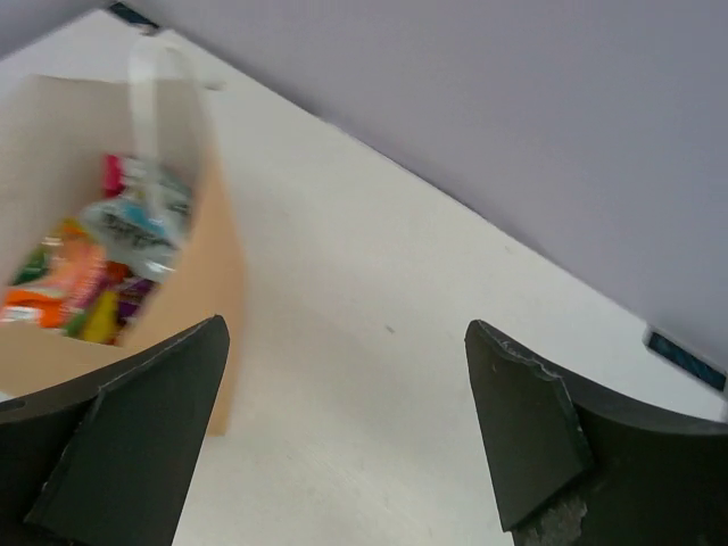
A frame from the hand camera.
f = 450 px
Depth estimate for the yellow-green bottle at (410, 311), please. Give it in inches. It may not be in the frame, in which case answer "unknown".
unknown
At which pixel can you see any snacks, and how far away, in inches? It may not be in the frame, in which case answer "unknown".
(102, 263), 12.8 inches
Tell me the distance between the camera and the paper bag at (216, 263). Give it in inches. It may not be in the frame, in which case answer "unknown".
14.0 inches
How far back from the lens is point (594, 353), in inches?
21.8 inches
